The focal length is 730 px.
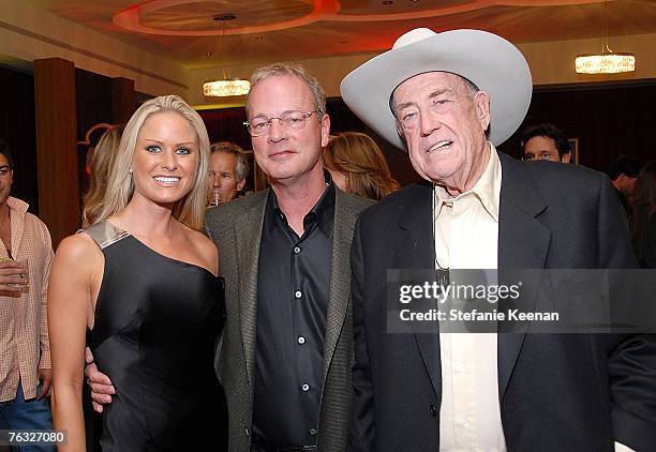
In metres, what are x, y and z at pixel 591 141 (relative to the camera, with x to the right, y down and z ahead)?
(4.06, -1.30, 11.22)

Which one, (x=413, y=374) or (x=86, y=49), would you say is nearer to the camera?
(x=413, y=374)

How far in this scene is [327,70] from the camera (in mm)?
11297

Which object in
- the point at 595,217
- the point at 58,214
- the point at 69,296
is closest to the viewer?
the point at 595,217

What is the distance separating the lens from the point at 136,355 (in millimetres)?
2086

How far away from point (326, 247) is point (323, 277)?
95mm

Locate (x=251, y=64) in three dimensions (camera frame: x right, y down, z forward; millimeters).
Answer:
(-1207, -2540, 11438)

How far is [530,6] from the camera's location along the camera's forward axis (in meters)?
8.45

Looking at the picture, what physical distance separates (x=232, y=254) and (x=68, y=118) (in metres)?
6.79

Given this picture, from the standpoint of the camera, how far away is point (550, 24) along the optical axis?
934 cm

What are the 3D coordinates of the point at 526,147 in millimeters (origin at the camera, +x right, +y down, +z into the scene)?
(1113, -441, 4066)

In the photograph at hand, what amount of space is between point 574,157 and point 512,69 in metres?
9.78

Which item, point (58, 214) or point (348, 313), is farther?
point (58, 214)

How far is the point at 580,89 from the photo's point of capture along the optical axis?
440 inches

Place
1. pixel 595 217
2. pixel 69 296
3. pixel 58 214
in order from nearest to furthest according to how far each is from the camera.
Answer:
pixel 595 217 → pixel 69 296 → pixel 58 214

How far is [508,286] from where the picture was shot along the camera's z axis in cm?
168

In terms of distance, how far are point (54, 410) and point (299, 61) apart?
984cm

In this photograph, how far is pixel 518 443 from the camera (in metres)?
1.63

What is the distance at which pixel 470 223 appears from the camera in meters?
1.78

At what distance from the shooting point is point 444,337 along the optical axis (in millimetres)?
1732

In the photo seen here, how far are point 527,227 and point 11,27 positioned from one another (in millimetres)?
7917

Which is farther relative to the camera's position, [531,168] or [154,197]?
[154,197]

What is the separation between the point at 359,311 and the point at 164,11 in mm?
7222
